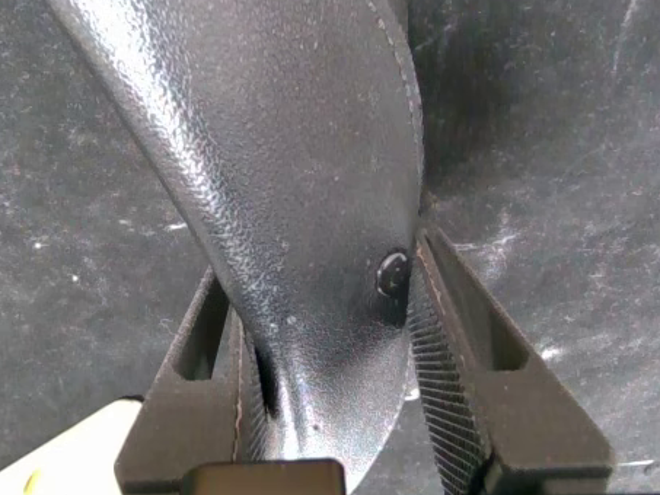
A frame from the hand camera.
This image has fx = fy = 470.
Let me know the depth of the spot at pixel <599, 143>.
Answer: 12.9cm.
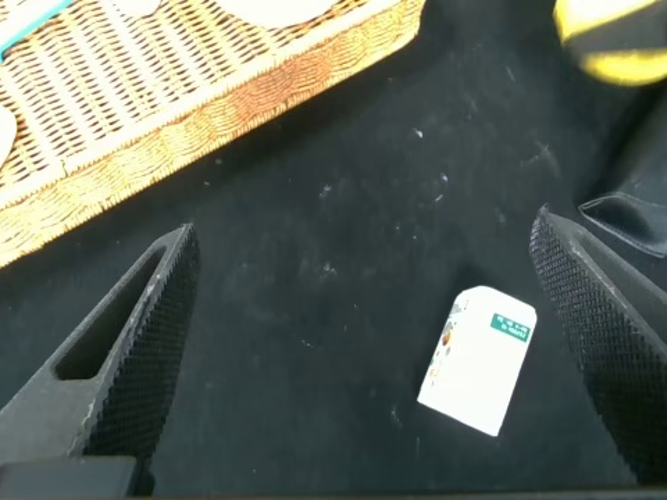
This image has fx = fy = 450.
Let me know the depth of the spot at pixel <67, 425>.
Answer: 6.6cm.
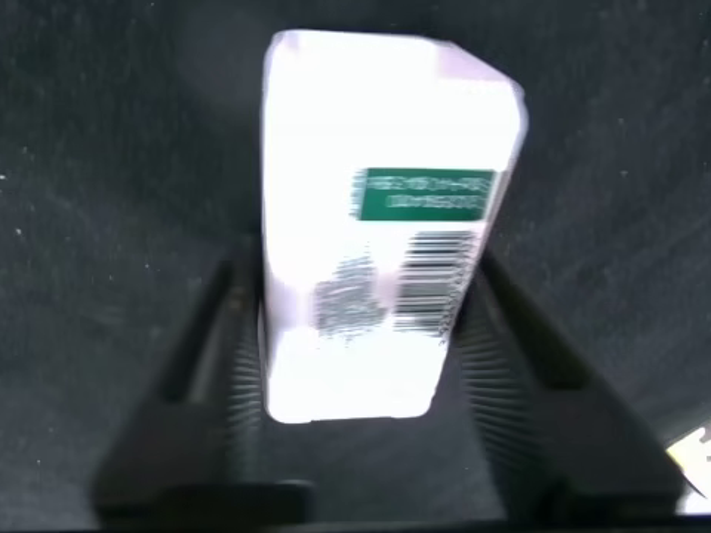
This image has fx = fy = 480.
Let me know the depth of the spot at pixel <119, 264>.
Answer: 12.2cm.
